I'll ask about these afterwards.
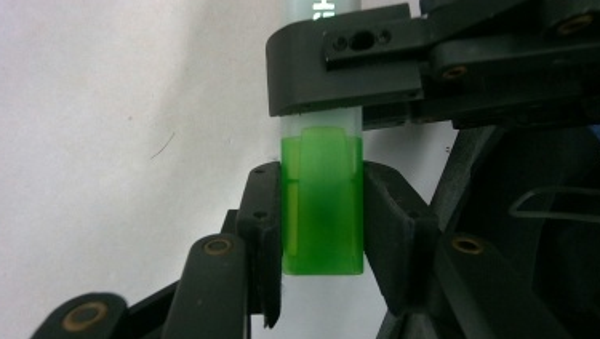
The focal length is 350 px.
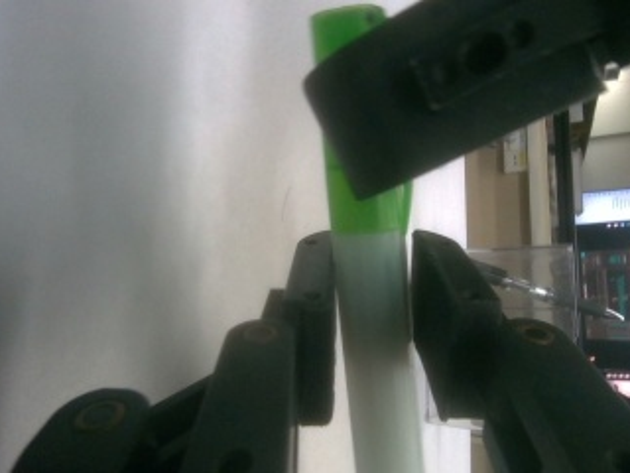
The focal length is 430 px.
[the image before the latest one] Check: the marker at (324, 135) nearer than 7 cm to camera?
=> No
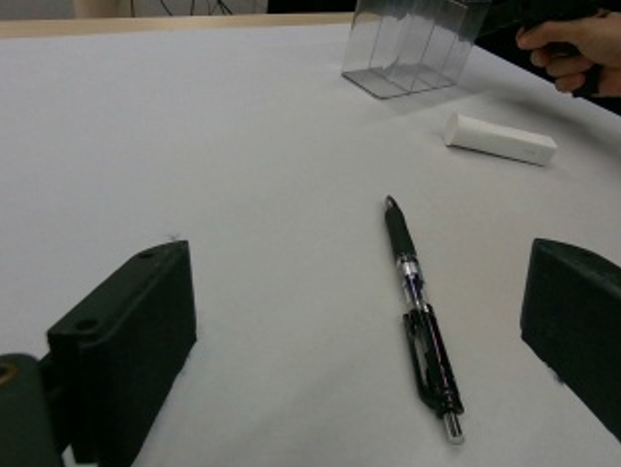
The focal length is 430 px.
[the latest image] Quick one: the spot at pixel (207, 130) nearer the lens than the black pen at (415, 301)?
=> No
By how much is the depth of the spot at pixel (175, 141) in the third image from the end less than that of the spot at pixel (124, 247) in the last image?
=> 6.3 cm
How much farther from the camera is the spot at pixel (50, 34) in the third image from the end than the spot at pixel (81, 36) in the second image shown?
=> 4.0 cm
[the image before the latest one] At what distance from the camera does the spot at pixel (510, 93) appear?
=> About 5.9 cm
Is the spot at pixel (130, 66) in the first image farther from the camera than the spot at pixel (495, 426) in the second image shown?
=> Yes
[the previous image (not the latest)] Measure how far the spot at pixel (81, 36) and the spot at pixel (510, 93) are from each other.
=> About 9.0 cm
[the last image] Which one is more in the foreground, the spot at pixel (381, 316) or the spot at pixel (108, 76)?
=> The spot at pixel (381, 316)
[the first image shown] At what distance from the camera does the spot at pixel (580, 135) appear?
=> About 24.1 cm
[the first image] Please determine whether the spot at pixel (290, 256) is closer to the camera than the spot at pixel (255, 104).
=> Yes
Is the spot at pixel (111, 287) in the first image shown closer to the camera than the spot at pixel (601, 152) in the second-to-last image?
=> Yes
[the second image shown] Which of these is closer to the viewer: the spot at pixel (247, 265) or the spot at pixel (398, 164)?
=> The spot at pixel (398, 164)
